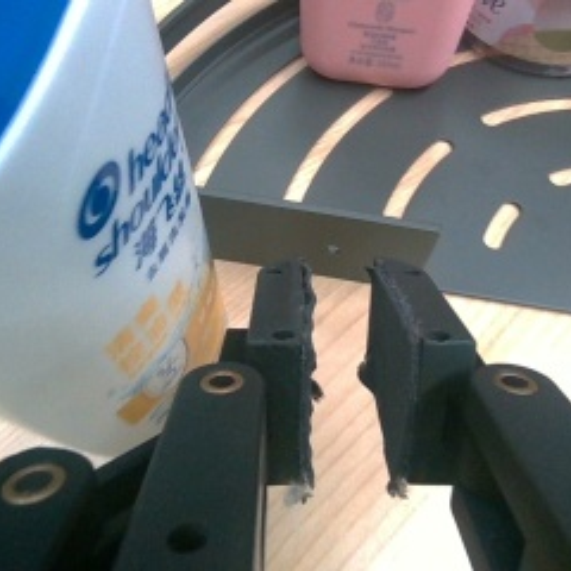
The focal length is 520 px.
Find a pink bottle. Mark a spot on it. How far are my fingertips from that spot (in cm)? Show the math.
Where the fingertips would meet: pixel (334, 320), depth ≈ 11.4 cm
Pink bottle: pixel (379, 41), depth ≈ 21.2 cm
Ahead = object depth − fingertip depth = 21.2 − 11.4 = 9.8 cm
Right of the fingertips ≈ 2.7 cm
Down from the fingertips ≈ -10.8 cm
Straight-line distance = √(ahead² + right² + down²) = √(9.8² + 2.7² + (-10.8)²) = 14.8 cm
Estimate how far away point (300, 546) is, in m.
0.15
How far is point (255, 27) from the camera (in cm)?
24.8
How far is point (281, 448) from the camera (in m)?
0.08
